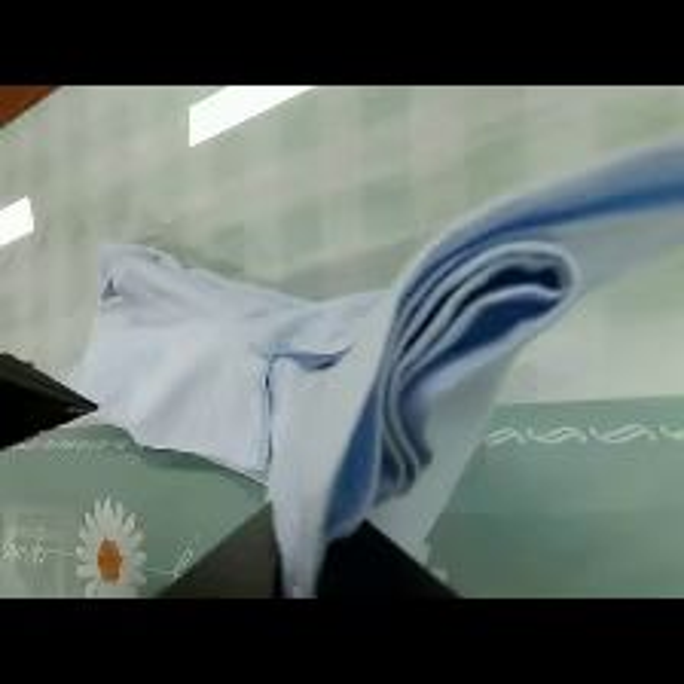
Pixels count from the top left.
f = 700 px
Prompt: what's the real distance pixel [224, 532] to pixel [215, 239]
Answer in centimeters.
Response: Looks like 23.3 centimeters.

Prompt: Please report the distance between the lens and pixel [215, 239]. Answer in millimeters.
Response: Roughly 567 millimeters from the viewpoint.

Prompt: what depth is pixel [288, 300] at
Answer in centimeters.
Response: Close to 49.8 centimeters.

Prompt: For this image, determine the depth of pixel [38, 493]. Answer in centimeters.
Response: Close to 70.5 centimeters.

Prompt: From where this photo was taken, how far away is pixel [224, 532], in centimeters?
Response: That's 52.3 centimeters.

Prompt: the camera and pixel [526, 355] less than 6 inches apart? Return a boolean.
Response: false

